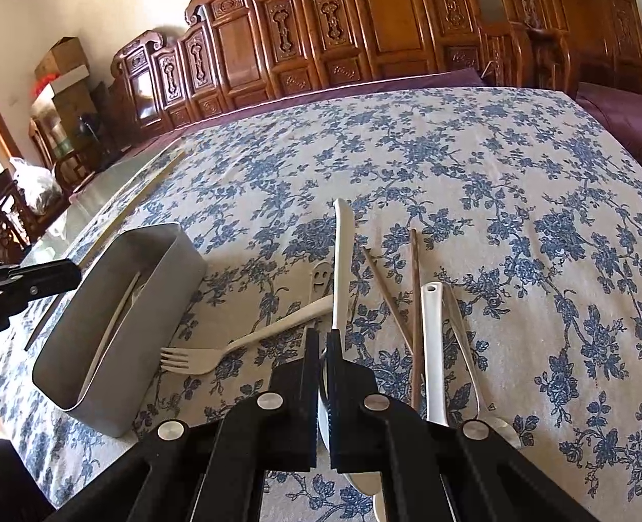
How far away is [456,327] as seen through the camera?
0.19 metres

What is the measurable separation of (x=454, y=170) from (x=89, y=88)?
7.693 ft

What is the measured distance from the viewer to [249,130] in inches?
24.27

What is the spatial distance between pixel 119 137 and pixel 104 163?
238 mm

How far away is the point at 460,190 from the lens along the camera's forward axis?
29.4cm

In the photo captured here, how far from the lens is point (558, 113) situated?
376 millimetres

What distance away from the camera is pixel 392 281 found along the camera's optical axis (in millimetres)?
239

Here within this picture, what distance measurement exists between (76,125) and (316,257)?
2.09 metres

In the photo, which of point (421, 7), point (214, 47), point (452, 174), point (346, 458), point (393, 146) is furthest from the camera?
point (214, 47)

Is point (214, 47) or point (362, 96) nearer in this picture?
point (362, 96)

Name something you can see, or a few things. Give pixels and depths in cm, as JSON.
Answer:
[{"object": "blue floral cloth", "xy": [530, 223], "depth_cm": 23.7}, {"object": "white ceramic spoon", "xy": [342, 254], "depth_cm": 16.1}, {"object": "tray", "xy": [68, 377], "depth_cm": 22.9}, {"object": "metal spoon", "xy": [466, 352], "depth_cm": 17.9}, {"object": "cream plastic fork", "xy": [242, 341], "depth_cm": 22.7}]

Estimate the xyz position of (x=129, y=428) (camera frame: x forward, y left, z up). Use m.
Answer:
(0.194, 0.154, -0.135)

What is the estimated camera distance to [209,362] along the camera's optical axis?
0.23 metres

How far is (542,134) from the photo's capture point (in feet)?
1.11

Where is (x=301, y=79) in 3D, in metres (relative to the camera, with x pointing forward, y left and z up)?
(1.197, 0.083, 0.775)

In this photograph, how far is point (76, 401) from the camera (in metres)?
0.23

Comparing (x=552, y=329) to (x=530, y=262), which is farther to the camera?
(x=530, y=262)

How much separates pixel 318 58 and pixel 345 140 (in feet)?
3.09
